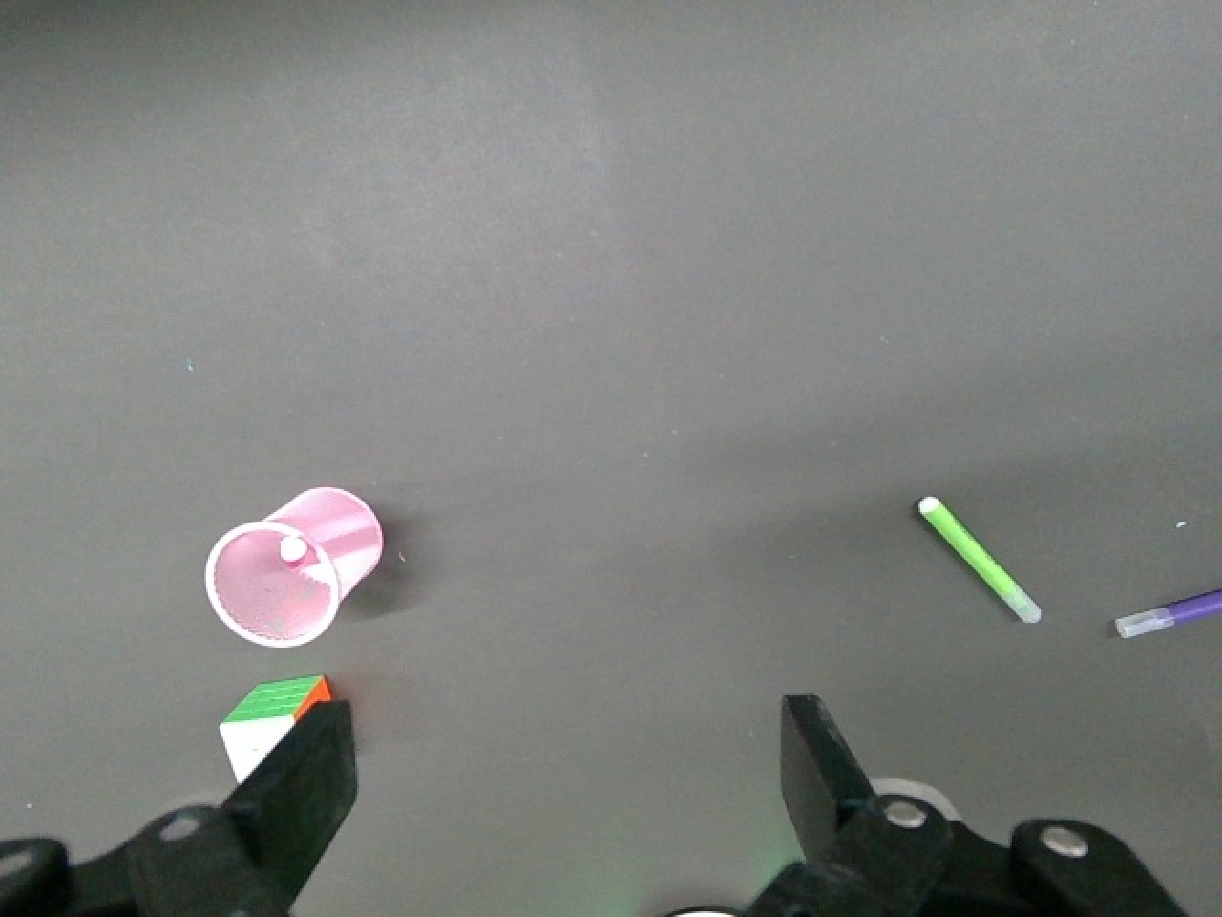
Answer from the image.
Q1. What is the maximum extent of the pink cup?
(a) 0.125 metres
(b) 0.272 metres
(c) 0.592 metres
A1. a

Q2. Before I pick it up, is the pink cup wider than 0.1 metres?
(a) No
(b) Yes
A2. a

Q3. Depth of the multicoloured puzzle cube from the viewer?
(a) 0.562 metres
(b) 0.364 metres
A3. a

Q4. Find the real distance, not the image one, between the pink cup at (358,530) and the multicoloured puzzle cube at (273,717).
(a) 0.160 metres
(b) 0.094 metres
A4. a

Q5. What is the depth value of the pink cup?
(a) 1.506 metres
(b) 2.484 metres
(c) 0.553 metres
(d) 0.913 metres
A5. c

